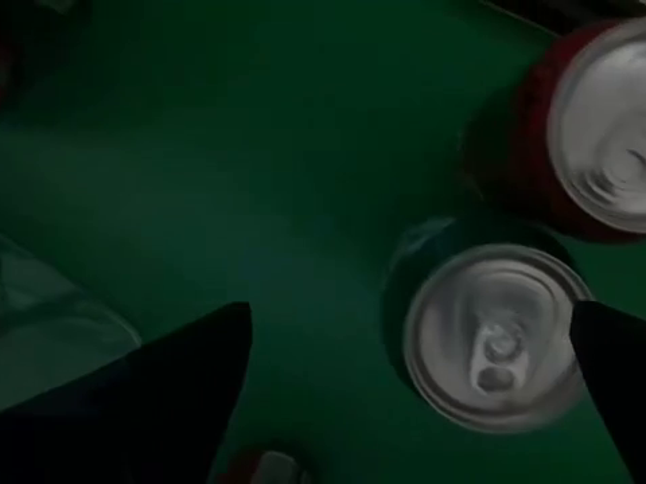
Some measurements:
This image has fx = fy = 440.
### Seen from the camera, does reaching the green can @ 483,291 from its left put the hand between the red can @ 630,159 and the green can @ 483,291?
no

### When handing tools across in bottom-to-top image order, which of the green can @ 483,291 or the red can @ 630,159 passes over first?
the green can

### From the camera's perspective, is 'to the left of the green can @ 483,291' a wrong description of where the red can @ 630,159 is?
yes

